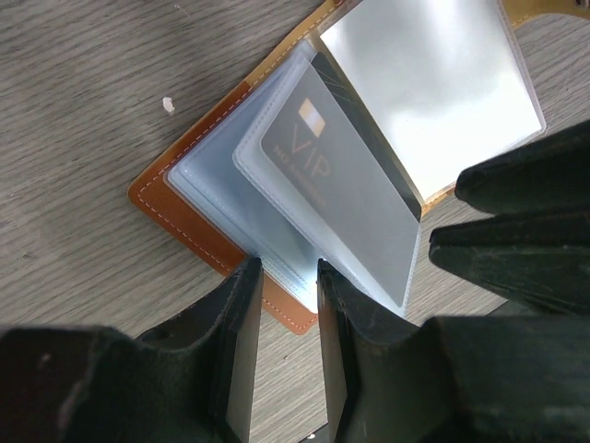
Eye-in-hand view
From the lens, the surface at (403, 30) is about 13.6 centimetres away.
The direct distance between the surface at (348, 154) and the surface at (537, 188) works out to 5.8 centimetres.
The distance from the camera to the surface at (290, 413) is 19.6 centimetres.
